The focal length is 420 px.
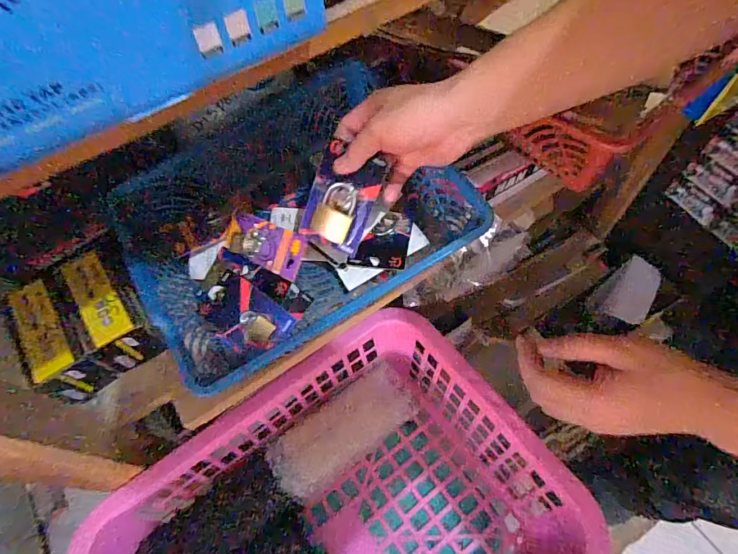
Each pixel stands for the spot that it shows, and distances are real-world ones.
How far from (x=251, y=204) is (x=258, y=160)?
48mm

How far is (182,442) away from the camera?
16.79 inches

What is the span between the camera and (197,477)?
462 mm

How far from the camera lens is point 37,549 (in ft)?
2.782

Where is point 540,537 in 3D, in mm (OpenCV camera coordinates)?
(193, 292, 474)

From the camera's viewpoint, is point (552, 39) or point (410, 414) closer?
point (552, 39)

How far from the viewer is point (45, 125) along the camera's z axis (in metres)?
0.176

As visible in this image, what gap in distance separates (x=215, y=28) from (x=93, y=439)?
38.5 cm

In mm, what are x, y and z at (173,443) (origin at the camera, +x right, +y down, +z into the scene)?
(-196, 167, 425)

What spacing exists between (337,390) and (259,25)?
0.405 metres

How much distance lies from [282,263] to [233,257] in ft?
0.180

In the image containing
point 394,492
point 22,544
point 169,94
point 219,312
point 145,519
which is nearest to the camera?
point 169,94

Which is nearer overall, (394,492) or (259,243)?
(259,243)

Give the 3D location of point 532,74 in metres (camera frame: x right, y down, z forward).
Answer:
(0.113, -0.140, 0.293)

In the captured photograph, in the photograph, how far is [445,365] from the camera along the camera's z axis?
0.465 m

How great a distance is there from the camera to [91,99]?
18.0 cm

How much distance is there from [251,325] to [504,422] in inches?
10.47

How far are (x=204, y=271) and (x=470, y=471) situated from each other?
0.391 meters

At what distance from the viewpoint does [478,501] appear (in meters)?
0.500

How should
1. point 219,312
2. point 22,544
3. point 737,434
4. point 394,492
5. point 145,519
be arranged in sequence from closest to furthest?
point 737,434
point 219,312
point 145,519
point 394,492
point 22,544

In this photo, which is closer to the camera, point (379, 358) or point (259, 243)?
point (259, 243)

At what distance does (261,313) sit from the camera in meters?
0.393

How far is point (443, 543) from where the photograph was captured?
1.569 feet
